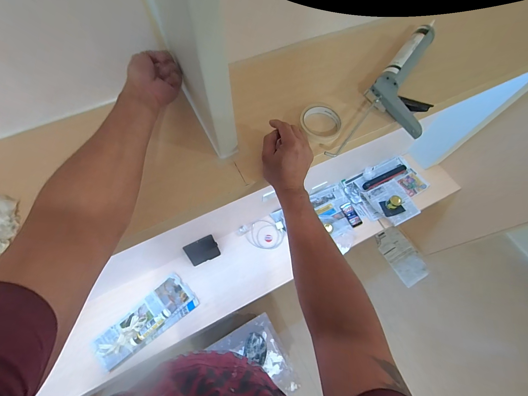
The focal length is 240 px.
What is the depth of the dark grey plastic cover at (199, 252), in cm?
145.0
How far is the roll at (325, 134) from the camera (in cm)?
51.5
